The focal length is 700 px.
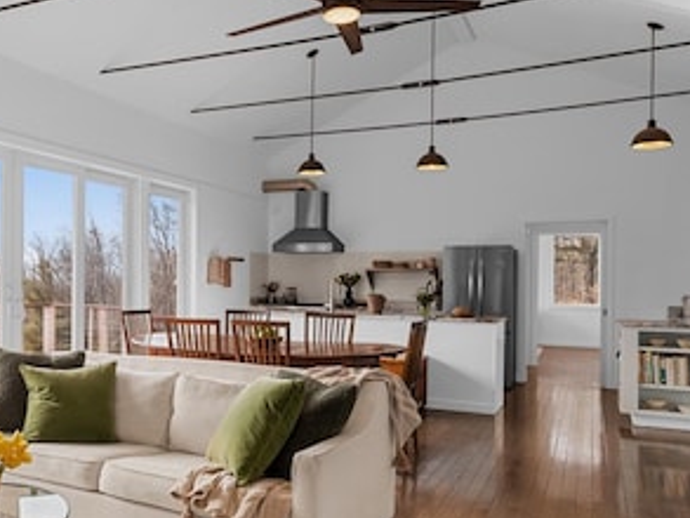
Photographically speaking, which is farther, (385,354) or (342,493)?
(385,354)

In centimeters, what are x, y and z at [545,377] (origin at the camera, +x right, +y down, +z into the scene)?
(259, 160, 989)

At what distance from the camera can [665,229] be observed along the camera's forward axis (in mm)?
9042

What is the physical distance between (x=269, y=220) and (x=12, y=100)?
17.0 ft

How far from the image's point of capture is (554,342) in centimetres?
1366

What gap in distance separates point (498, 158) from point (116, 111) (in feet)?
16.4

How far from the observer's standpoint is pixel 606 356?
9161mm

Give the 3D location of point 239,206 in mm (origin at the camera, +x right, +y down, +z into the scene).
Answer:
(-1508, -731, 9663)

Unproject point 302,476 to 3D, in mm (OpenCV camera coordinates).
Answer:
(-167, 808, 2580)

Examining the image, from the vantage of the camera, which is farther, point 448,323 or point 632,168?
point 632,168

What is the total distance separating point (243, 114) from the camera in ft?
28.7

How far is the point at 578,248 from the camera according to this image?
13312mm

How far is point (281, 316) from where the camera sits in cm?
804

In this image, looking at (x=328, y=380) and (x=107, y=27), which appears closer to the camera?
(x=328, y=380)

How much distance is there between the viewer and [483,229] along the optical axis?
9.59m

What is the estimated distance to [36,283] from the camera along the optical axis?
20.0 feet

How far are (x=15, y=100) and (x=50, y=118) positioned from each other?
17.3 inches

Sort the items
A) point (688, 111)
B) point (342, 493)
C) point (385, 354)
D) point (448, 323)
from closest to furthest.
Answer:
point (342, 493) → point (385, 354) → point (448, 323) → point (688, 111)

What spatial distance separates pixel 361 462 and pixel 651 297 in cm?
701

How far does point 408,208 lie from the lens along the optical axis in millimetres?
9843

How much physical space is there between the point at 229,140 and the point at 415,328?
4754 millimetres

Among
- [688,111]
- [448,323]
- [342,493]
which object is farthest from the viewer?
[688,111]

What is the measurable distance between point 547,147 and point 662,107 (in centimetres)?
128
